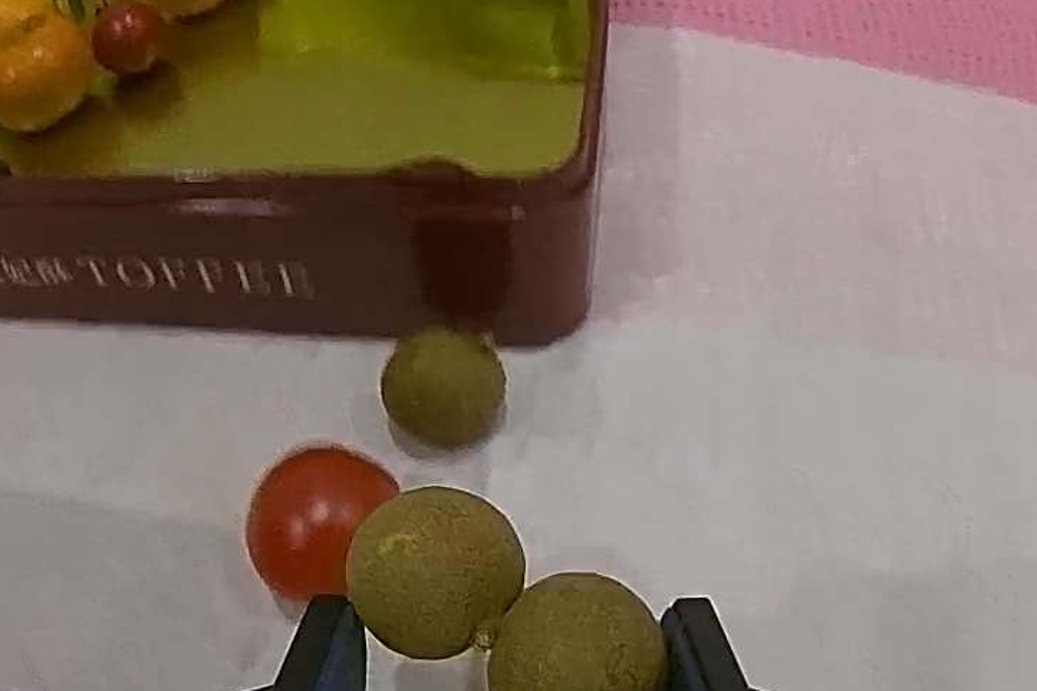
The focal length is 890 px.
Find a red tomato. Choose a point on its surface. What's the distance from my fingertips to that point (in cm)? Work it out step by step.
Where the fingertips would meet: pixel (520, 639), depth: about 12.9 cm
Red tomato: pixel (318, 493), depth: about 15.8 cm
Forward = object depth - fingertip depth = 15.8 - 12.9 = 2.9 cm
Right of the fingertips: about -3.6 cm
Down from the fingertips: about -1.9 cm
Total distance = sqrt(forward^2 + right^2 + down^2) = sqrt(2.9^2 + (-3.6)^2 + (-1.9)^2) = 5.0 cm
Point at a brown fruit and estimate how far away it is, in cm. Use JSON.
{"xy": [582, 648], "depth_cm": 10.6}
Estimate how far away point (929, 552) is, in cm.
17.5
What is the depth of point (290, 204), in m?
0.17
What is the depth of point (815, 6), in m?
0.29
